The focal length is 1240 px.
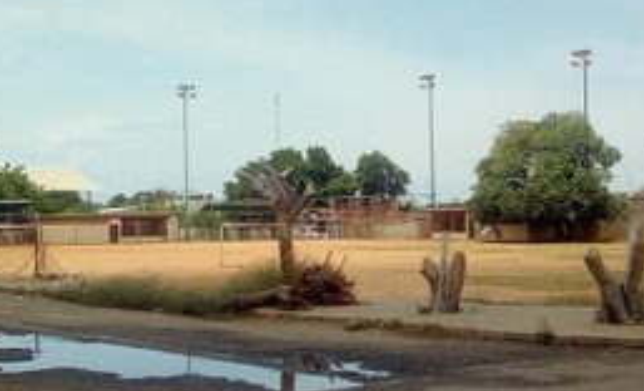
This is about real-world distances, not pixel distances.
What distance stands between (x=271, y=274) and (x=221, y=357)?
807cm

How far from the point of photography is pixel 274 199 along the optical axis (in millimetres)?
24875

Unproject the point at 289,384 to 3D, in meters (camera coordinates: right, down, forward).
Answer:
(-0.35, 2.02, 13.17)

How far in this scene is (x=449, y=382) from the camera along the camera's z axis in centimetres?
1312

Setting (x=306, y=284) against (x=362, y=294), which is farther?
(x=362, y=294)

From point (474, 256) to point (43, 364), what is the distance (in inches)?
1501

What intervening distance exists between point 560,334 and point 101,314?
9211 mm

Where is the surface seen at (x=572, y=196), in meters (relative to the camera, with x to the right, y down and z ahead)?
(15.36, 0.09, 76.30)

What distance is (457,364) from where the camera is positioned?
48.3 feet

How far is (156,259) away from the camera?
5112 cm

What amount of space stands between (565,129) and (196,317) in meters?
59.2

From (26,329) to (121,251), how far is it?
44.4 m

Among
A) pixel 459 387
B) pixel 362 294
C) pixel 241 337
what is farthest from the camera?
pixel 362 294

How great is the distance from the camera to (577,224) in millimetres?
78420

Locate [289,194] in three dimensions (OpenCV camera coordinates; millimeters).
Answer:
(-659, -21, 24822)

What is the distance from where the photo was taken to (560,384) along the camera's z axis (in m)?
12.8

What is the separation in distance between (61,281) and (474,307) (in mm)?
13154

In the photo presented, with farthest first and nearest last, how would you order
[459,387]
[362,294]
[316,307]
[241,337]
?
1. [362,294]
2. [316,307]
3. [241,337]
4. [459,387]

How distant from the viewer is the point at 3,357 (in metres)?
15.6

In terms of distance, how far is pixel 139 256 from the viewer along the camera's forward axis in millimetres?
54998

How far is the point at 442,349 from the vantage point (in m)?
16.5

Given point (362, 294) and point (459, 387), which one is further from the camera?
point (362, 294)
